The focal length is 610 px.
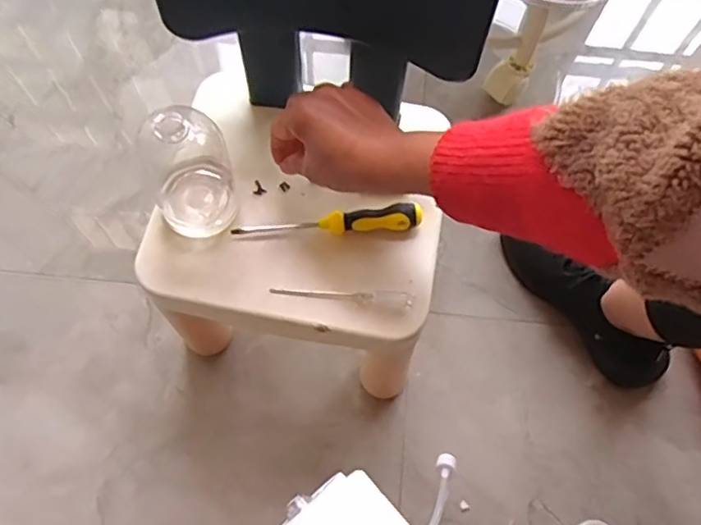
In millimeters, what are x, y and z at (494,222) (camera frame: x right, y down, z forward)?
(89, -25, 378)

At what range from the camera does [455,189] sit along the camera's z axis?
1.229 feet

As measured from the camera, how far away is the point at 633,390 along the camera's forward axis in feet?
2.320

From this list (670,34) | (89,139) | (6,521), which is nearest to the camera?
(6,521)

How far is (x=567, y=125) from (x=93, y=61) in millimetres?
736

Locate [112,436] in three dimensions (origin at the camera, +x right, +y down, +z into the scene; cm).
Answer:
(-26.8, 19.6, 68.4)

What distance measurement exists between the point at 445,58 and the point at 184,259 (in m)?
0.267

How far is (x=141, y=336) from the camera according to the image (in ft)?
2.397

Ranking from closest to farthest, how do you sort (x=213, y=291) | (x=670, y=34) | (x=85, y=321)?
(x=213, y=291) < (x=85, y=321) < (x=670, y=34)

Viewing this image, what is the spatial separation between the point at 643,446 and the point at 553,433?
102mm

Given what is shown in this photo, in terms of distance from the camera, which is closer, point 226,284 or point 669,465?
point 226,284

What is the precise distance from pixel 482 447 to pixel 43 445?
0.492m

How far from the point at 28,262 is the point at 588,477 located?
2.327ft

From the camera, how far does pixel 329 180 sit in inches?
17.44

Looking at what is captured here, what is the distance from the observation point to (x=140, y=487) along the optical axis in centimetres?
66.6

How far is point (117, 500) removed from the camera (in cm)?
66.2

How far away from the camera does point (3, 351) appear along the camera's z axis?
28.16 inches

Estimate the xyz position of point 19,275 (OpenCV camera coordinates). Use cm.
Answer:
(-40.8, 1.6, 74.9)

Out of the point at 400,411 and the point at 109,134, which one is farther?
the point at 109,134

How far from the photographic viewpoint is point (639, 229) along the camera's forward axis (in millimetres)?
281

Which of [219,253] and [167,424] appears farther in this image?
[167,424]

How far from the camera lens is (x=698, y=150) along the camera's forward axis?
0.852 feet

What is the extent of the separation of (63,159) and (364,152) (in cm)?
55.9
